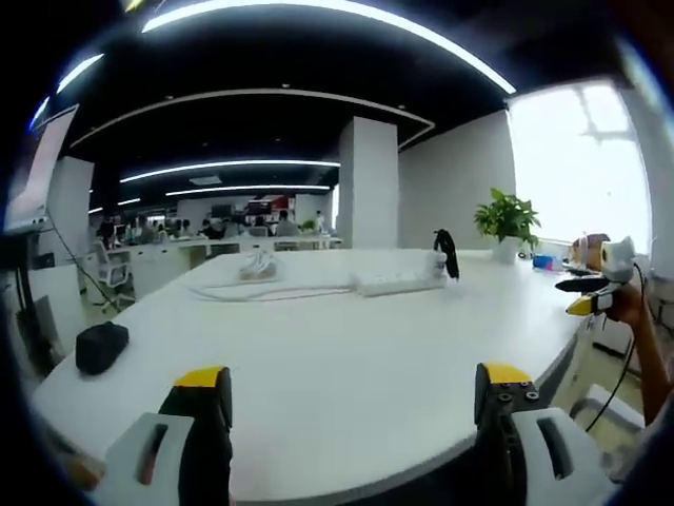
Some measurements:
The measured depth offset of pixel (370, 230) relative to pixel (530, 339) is 2.9 m.
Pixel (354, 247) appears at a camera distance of 3.0 m.
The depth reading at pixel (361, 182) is 2.9 m.
